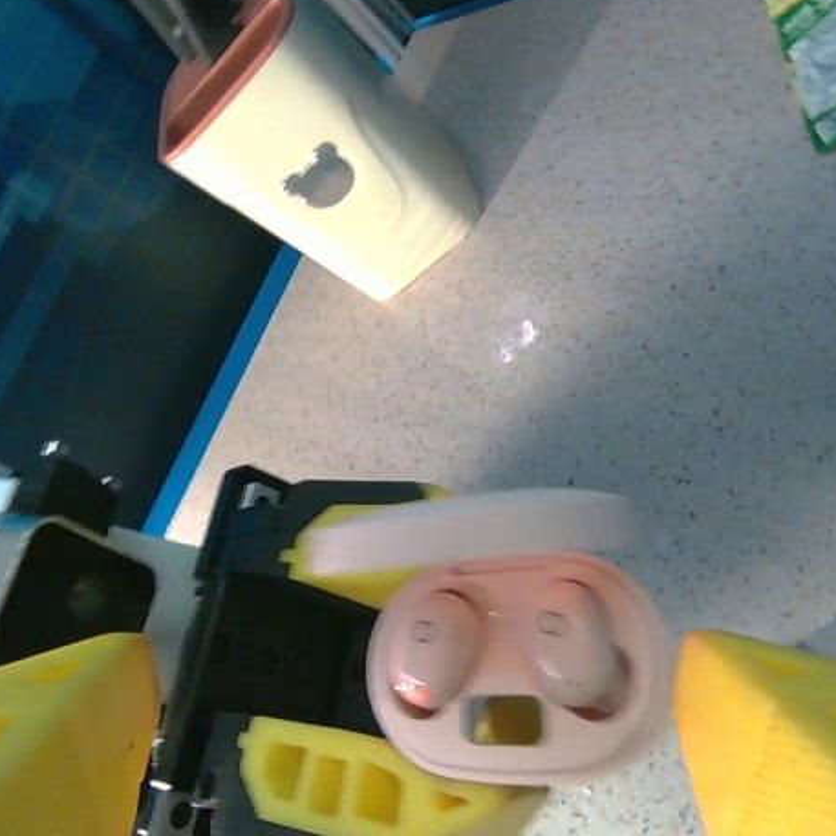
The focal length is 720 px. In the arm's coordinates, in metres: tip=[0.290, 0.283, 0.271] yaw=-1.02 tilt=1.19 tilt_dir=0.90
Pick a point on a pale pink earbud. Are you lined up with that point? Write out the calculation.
Pale pink earbud: at (430, 657)
Going straight down, the gripper lands at: (578, 717)
Offset right in the picture ~ -0.024 m
Offset up in the picture ~ 0.012 m
Picture right, in the arm's axes = (cos(yaw), sin(yaw)) = (cos(-1.02), sin(-1.02)) = (0.523, -0.852)
Picture up, in the arm's axes = (-sin(yaw), cos(yaw)) = (0.852, 0.523)
Move = offset right * picture right + offset up * picture up = -0.024 * (0.523, -0.852) + 0.012 * (0.852, 0.523) = (-0.002, 0.027) m
New position = tip + move = (0.290, 0.283) + (-0.002, 0.027) = (0.288, 0.310) m
Length of the move = sqrt((-0.002)**2 + 0.027**2) = 0.027 m
Lined up (within 0.02 m)? 0.027 >= 0.02, so no
